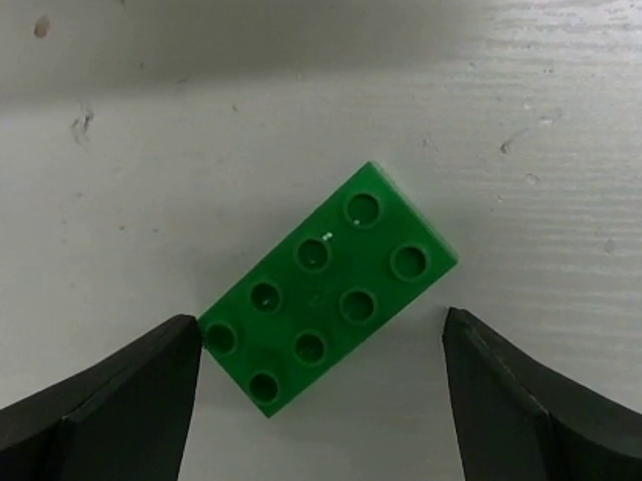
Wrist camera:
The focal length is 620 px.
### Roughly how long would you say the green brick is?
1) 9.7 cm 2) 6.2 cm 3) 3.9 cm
2

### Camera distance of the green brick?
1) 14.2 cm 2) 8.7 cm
1

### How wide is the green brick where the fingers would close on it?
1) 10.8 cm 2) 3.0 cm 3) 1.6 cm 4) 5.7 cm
2

